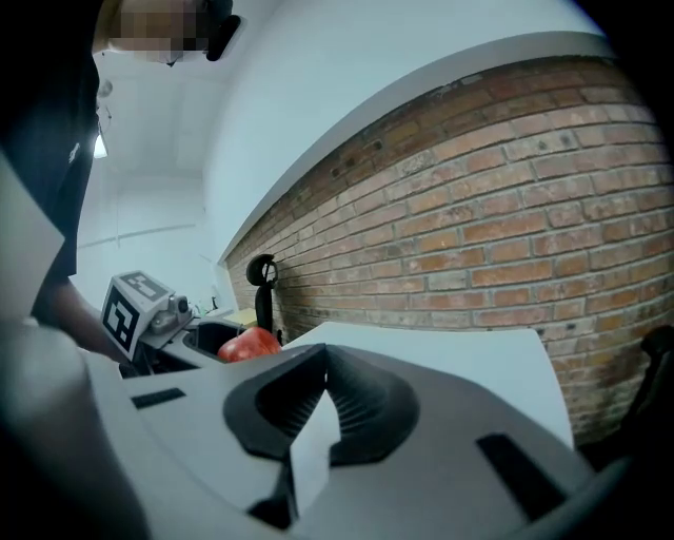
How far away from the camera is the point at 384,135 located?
39.9 cm

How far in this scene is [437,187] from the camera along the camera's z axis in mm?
352

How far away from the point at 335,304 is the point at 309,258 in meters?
0.245

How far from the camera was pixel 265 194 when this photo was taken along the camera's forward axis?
66.5 centimetres

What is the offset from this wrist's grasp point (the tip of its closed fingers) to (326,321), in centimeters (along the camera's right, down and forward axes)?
(-3.3, 20.4, 65.1)

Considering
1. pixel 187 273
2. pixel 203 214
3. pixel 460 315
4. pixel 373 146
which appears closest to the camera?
pixel 460 315

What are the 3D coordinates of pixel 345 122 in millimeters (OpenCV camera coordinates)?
(30, -413, 360)

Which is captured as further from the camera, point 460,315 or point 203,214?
point 203,214

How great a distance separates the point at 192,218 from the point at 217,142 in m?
1.237

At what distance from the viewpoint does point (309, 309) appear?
0.837 meters

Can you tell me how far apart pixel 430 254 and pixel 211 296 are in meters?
2.524

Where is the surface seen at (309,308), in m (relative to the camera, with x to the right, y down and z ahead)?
(-0.140, 0.214, 0.835)

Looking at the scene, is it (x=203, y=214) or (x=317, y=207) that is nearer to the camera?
(x=317, y=207)

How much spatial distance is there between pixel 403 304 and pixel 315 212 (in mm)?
503

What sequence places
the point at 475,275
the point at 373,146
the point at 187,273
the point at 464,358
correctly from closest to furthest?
1. the point at 464,358
2. the point at 475,275
3. the point at 373,146
4. the point at 187,273

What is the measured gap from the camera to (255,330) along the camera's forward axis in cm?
17.8

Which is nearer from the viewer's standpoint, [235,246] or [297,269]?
[297,269]

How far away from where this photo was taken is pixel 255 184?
0.716m

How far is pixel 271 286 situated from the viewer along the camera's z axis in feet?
2.530

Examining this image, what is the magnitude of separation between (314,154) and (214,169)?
1652mm

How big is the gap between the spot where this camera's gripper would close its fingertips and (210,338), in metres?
0.187

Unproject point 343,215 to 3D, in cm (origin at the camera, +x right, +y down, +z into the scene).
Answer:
(3.2, -19.5, 57.1)

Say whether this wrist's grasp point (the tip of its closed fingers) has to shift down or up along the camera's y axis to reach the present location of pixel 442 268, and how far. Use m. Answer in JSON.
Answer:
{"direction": "up", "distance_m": 0.054}

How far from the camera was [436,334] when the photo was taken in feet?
1.338

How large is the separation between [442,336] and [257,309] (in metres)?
0.720

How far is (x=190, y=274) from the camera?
174.3 cm

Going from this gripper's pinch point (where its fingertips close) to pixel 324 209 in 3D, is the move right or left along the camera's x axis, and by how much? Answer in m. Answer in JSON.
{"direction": "left", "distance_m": 0.035}
